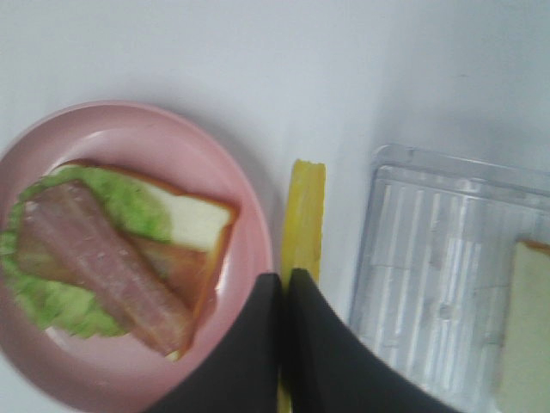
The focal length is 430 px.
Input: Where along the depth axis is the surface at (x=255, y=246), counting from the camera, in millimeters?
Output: ~281 mm.
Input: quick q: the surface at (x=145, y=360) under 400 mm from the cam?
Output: Yes.
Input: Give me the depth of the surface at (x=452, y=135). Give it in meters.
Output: ~0.283 m.
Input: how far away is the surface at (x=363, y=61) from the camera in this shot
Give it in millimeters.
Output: ~289 mm.
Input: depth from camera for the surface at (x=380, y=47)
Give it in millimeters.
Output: ~288 mm.
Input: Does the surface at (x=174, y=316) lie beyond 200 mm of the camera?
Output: Yes.
